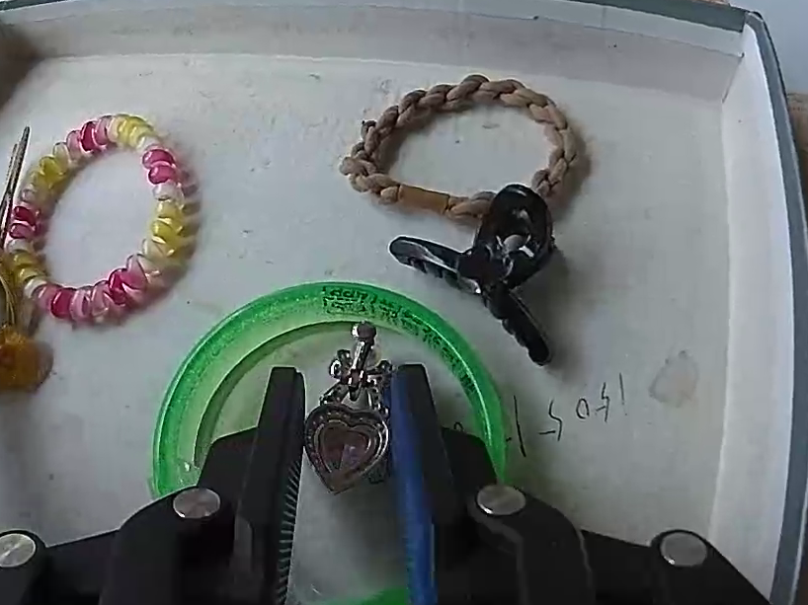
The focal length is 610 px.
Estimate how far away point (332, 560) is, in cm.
11.5
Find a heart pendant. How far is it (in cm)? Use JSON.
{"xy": [345, 440], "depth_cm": 12.0}
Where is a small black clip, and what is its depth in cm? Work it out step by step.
Pixel: (515, 240)
Edge pixels: (476, 293), (544, 202)
Size in the image = √((544 - 476)² + (293 - 202)²) = 114 px
Real size ≈ 2.4 cm
Depth = focal length × real size / size in the image = 610 × 2.4 / 114 = 12.8 cm
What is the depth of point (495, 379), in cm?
12.8
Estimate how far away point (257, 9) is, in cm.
18.2
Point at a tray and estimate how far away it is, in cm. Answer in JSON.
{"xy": [674, 405], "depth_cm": 11.6}
